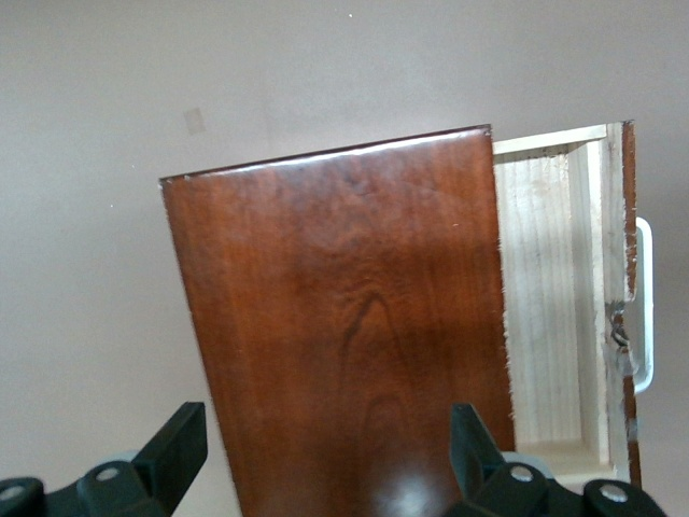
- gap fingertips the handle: 12.6 inches
